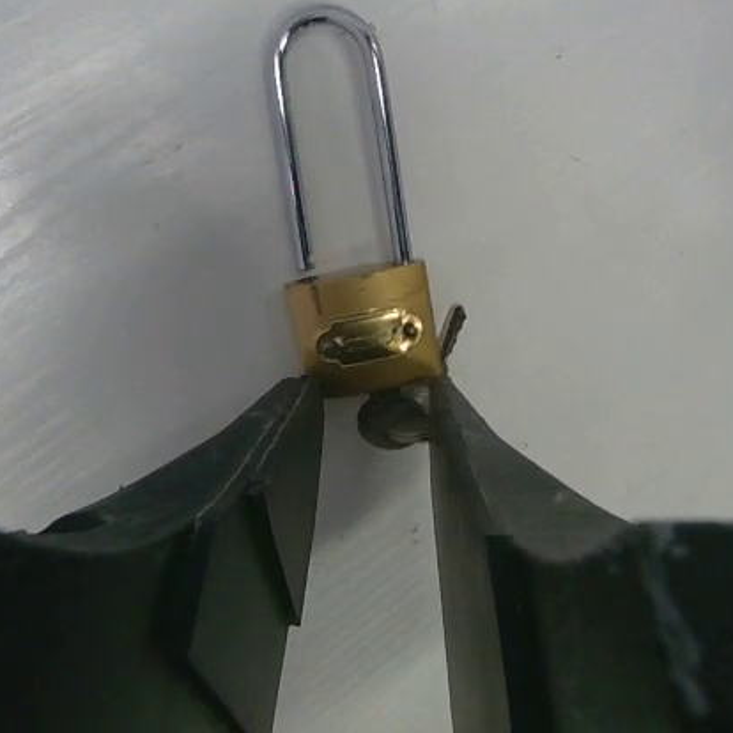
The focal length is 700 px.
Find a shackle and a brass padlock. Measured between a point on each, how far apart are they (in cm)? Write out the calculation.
Shackle: pixel (324, 15), depth ~ 14.4 cm
Brass padlock: pixel (360, 321), depth ~ 14.5 cm
Gap across the image ~ 6.5 cm
Depth gap = 14.5 - 14.4 = 0.1 cm
Distance = sqrt(gap across the image**2 + depth gap**2) = sqrt(6.5**2 + 0.1**2) = 6.5 cm
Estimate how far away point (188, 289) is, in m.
0.143
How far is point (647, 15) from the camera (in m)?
0.173
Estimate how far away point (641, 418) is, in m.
0.191
